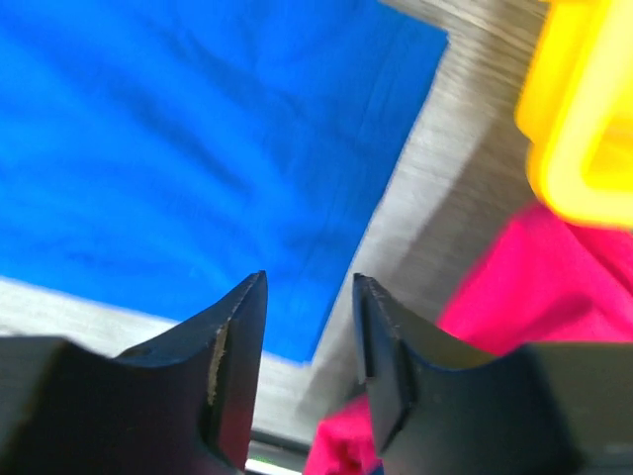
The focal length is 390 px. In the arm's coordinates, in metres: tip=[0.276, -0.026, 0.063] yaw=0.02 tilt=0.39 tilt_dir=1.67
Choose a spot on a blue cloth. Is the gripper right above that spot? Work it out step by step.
Blue cloth: at (194, 143)
Where the gripper would land: (315, 227)
Error right in the image ≈ -0.055 m
Error up in the image ≈ 0.041 m
Image right, in the arm's axes = (cos(yaw), sin(yaw)) = (cos(0.02), sin(0.02)) = (1.000, 0.020)
Image up, in the arm's axes = (-sin(yaw), cos(yaw)) = (-0.020, 1.000)
Move = error right × image right + error up × image up = -0.055 × (1.000, 0.020) + 0.041 × (-0.020, 1.000) = (-0.056, 0.040) m
Target = tip + move = (0.276, -0.026) + (-0.056, 0.040) = (0.220, 0.014) m
Distance to move = √((-0.056)² + 0.040²) = 0.069 m
Lined up (within 0.02 m)? 0.069 ≥ 0.02, so no
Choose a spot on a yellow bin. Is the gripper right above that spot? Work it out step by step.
Yellow bin: at (575, 109)
Where the gripper would land: (315, 227)
Error right in the image ≈ 0.075 m
Error up in the image ≈ 0.068 m
Image right, in the arm's axes = (cos(yaw), sin(yaw)) = (cos(0.02), sin(0.02)) = (1.000, 0.020)
Image up, in the arm's axes = (-sin(yaw), cos(yaw)) = (-0.020, 1.000)
Move = error right × image right + error up × image up = 0.075 × (1.000, 0.020) + 0.068 × (-0.020, 1.000) = (0.074, 0.070) m
Target = tip + move = (0.276, -0.026) + (0.074, 0.070) = (0.350, 0.044) m
Distance to move = √(0.074² + 0.070²) = 0.102 m
Lined up (within 0.02 m)? 0.102 ≥ 0.02, so no
